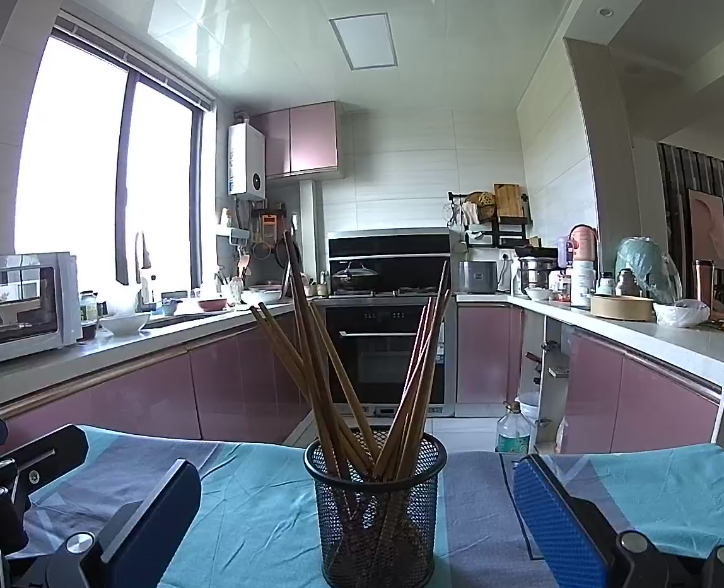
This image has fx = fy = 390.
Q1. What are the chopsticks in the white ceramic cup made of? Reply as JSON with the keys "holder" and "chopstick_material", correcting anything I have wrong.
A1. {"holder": "black mesh holder, not a white ceramic cup", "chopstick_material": "appears to be wood"}

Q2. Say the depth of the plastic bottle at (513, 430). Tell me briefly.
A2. Depth: 1.6m.

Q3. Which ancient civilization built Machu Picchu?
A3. Machu Picchu was built by the Inca civilization.

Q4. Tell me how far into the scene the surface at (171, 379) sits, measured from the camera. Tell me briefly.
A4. Close to 1.0m.

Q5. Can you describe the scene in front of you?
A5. I'm facing a kitchen with glossy pink cabinets, pale counters and a large window on the left. Close to me is a table covered with a blue and grey cloth, with a black mesh holder full of wooden chopsticks on it. Parts of two grippers show at the left and right edges of my view.

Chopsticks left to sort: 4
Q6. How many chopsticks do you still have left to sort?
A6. I have 4 chopsticks left to sort.

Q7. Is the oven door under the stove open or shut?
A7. It is shut.

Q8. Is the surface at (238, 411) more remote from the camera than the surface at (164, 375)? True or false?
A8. True

